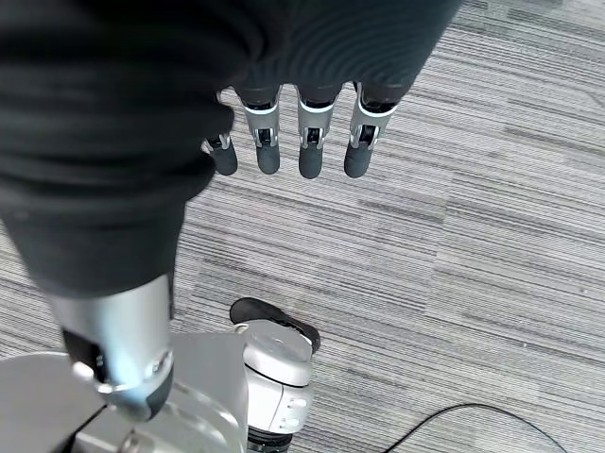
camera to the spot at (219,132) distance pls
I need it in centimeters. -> 7.2 centimeters
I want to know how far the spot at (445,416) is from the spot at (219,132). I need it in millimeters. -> 678 millimeters
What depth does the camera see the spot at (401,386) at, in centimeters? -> 56.7 centimeters
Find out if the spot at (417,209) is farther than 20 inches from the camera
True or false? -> true
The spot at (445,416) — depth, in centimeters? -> 55.8 centimeters
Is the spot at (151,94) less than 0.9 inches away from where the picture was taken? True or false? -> false
